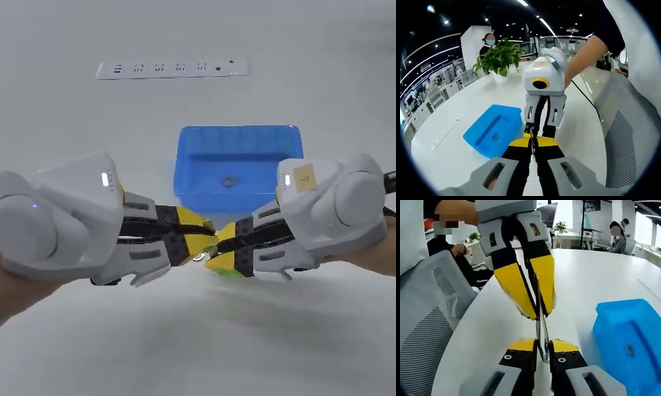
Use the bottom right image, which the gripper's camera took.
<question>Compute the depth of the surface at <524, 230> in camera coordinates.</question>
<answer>103 mm</answer>
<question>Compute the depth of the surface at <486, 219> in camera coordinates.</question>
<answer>104 mm</answer>
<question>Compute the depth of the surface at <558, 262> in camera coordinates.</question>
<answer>449 mm</answer>
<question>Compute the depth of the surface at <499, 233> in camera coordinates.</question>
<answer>101 mm</answer>
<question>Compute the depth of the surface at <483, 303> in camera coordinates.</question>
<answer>253 mm</answer>
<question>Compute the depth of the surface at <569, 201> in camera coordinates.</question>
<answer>2803 mm</answer>
